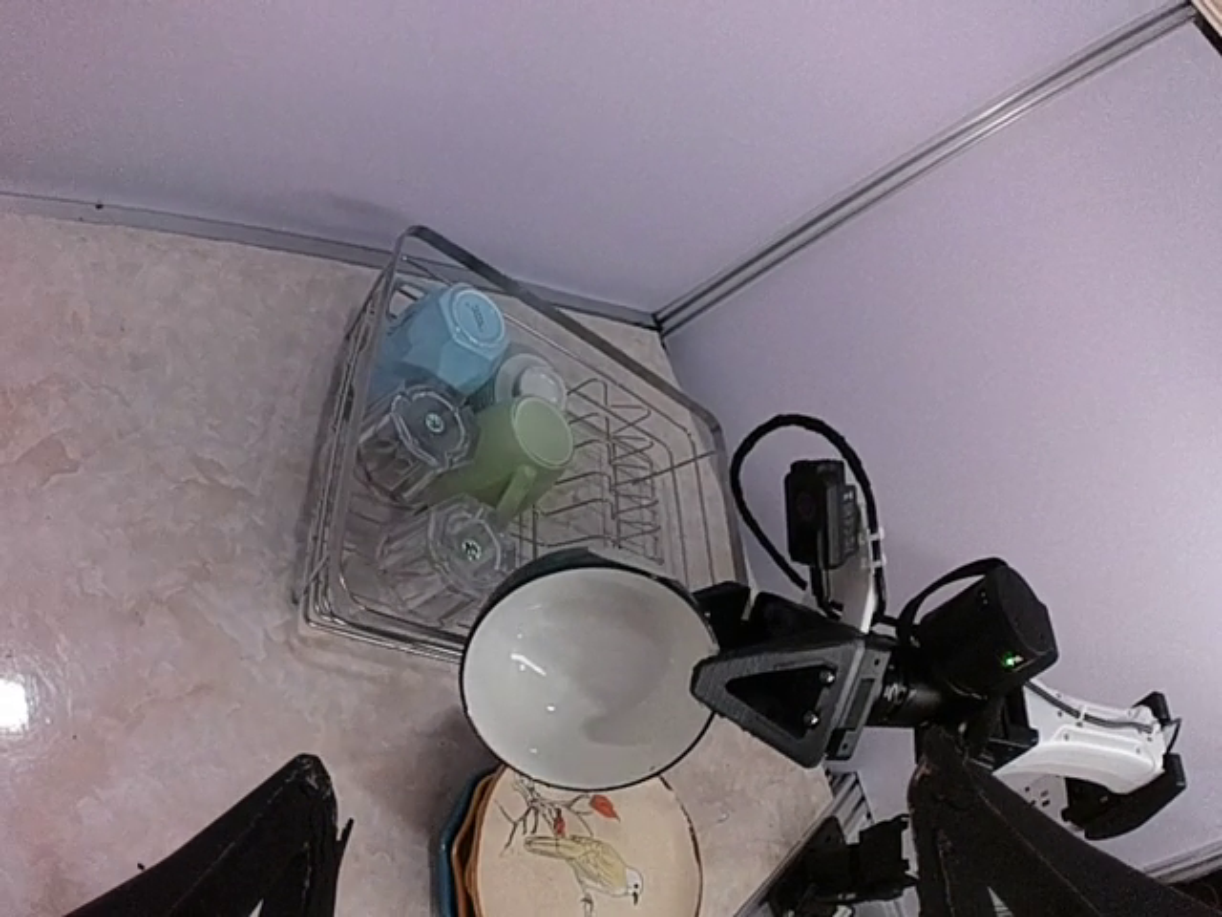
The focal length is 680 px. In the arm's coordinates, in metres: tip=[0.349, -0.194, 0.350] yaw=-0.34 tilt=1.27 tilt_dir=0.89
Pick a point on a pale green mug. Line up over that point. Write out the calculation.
Pale green mug: at (524, 444)
Going straight down, the gripper lands at: (170, 822)
Error right in the picture ~ 0.131 m
Error up in the picture ~ 0.267 m
Picture right, in the arm's axes = (cos(yaw), sin(yaw)) = (cos(-0.34), sin(-0.34)) = (0.943, -0.333)
Picture up, in the arm's axes = (-sin(yaw), cos(yaw)) = (0.333, 0.943)
Move = error right * picture right + error up * picture up = 0.131 * (0.943, -0.333) + 0.267 * (0.333, 0.943) = (0.212, 0.208) m
Goal = tip + move = (0.349, -0.194) + (0.212, 0.208) = (0.561, 0.014) m
Distance to move = sqrt(0.212**2 + 0.208**2) = 0.297 m
Lined up before moving (within 0.02 m)? 0.297 >= 0.02, so no
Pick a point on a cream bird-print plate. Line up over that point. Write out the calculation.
Cream bird-print plate: at (558, 851)
Going straight down, the gripper lands at: (170, 822)
Error right in the picture ~ 0.245 m
Error up in the picture ~ 0.025 m, after correcting for the viewing angle (in raw pixels, the point is below the landing spot)
Picture right, in the arm's axes = (cos(yaw), sin(yaw)) = (cos(-0.34), sin(-0.34)) = (0.943, -0.333)
Picture up, in the arm's axes = (-sin(yaw), cos(yaw)) = (0.333, 0.943)
Move = error right * picture right + error up * picture up = 0.245 * (0.943, -0.333) + 0.025 * (0.333, 0.943) = (0.239, -0.058) m
Goal = tip + move = (0.349, -0.194) + (0.239, -0.058) = (0.588, -0.252) m
Distance to move = sqrt(0.239**2 + (-0.058)**2) = 0.246 m
Lined up before moving (within 0.02 m)? 0.246 >= 0.02, so no
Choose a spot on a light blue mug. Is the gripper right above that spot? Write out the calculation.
Light blue mug: at (447, 339)
Going straight down, the gripper lands at: (170, 822)
Error right in the picture ~ 0.058 m
Error up in the picture ~ 0.310 m
Picture right, in the arm's axes = (cos(yaw), sin(yaw)) = (cos(-0.34), sin(-0.34)) = (0.943, -0.333)
Picture up, in the arm's axes = (-sin(yaw), cos(yaw)) = (0.333, 0.943)
Move = error right * picture right + error up * picture up = 0.058 * (0.943, -0.333) + 0.310 * (0.333, 0.943) = (0.158, 0.273) m
Goal = tip + move = (0.349, -0.194) + (0.158, 0.273) = (0.507, 0.079) m
Distance to move = sqrt(0.158**2 + 0.273**2) = 0.315 m
Lined up (within 0.02 m)? 0.315 >= 0.02, so no
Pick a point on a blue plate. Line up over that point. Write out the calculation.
Blue plate: at (461, 807)
Going straight down, the gripper lands at: (170, 822)
Error right in the picture ~ 0.180 m
Error up in the picture ~ 0.050 m
Picture right, in the arm's axes = (cos(yaw), sin(yaw)) = (cos(-0.34), sin(-0.34)) = (0.943, -0.333)
Picture up, in the arm's axes = (-sin(yaw), cos(yaw)) = (0.333, 0.943)
Move = error right * picture right + error up * picture up = 0.180 * (0.943, -0.333) + 0.050 * (0.333, 0.943) = (0.186, -0.013) m
Goal = tip + move = (0.349, -0.194) + (0.186, -0.013) = (0.535, -0.207) m
Distance to move = sqrt(0.186**2 + (-0.013)**2) = 0.186 m
Lined up before moving (within 0.02 m)? 0.186 >= 0.02, so no
